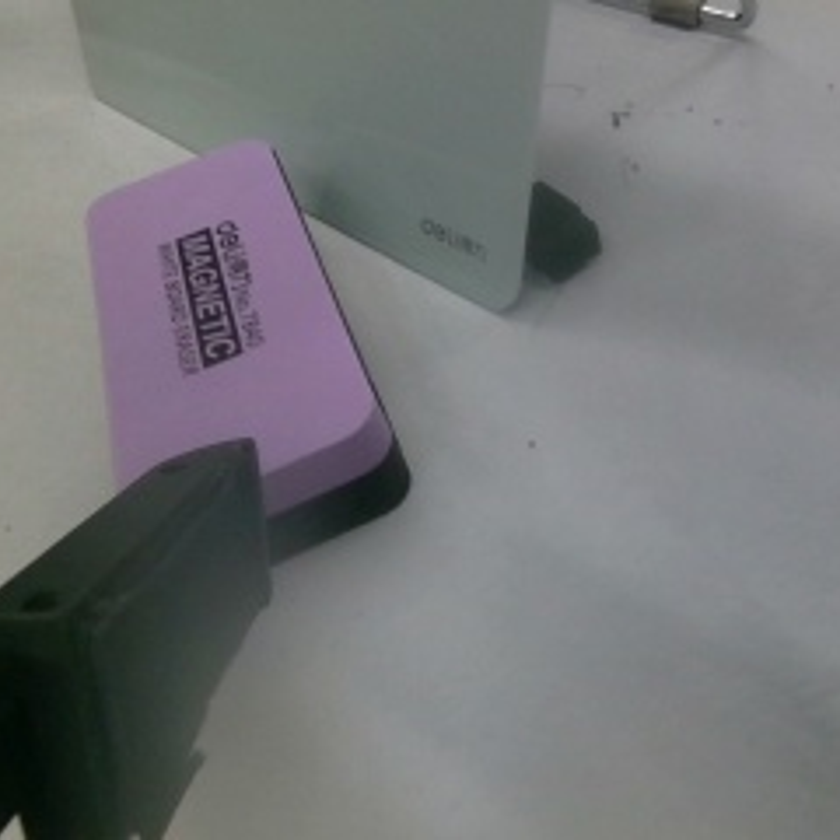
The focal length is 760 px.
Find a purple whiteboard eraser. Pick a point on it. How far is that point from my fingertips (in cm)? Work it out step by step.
Where the fingertips would meet: at (590, 463), depth ≈ 11.2 cm
Purple whiteboard eraser: at (229, 351), depth ≈ 15.5 cm
Ahead = object depth - fingertip depth = 15.5 - 11.2 = 4.3 cm
Right of the fingertips ≈ -7.0 cm
Down from the fingertips ≈ -2.0 cm
Straight-line distance = sqrt(ahead^2 + right^2 + down^2) = sqrt(4.3^2 + (-7.0)^2 + (-2.0)^2) = 8.5 cm
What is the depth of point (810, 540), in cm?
14.3
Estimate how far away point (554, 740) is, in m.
0.129
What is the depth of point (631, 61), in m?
0.249
